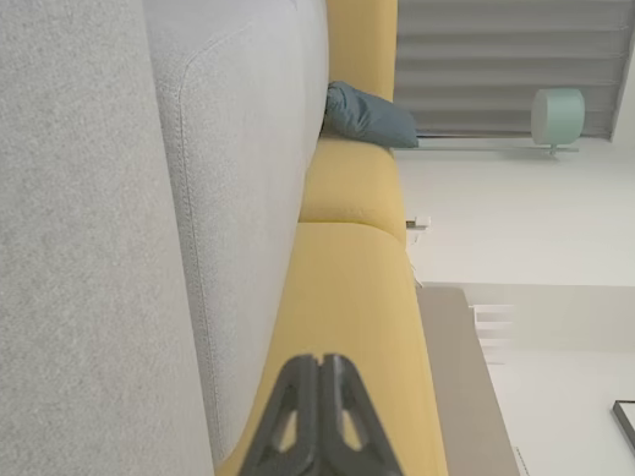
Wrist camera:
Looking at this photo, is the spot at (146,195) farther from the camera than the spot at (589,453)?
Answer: No
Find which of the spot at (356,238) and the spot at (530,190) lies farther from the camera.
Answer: spot at (530,190)
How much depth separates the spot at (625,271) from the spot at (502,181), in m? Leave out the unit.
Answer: 0.94
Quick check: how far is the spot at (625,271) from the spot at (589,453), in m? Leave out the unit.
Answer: 0.79
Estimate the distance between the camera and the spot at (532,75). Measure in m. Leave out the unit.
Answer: 3.80
